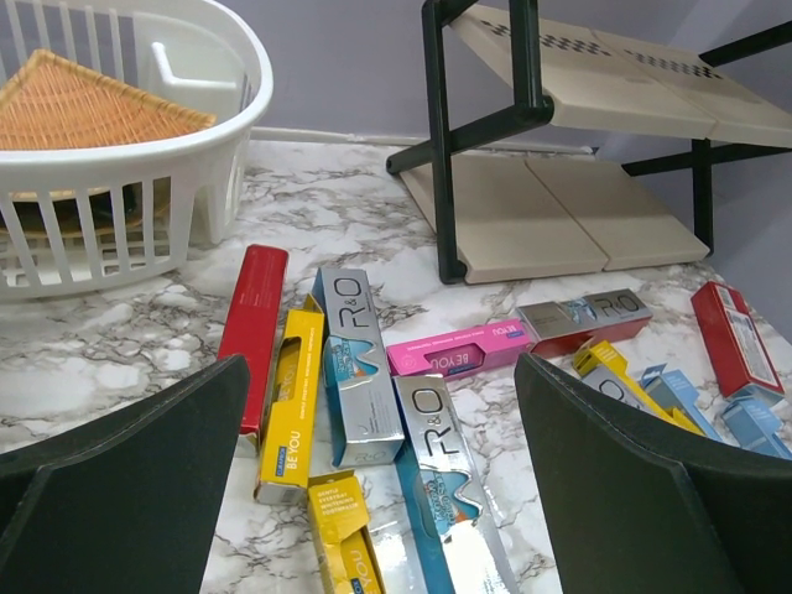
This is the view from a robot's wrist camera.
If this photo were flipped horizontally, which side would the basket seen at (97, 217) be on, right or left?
right

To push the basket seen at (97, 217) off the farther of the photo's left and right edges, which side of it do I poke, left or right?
left

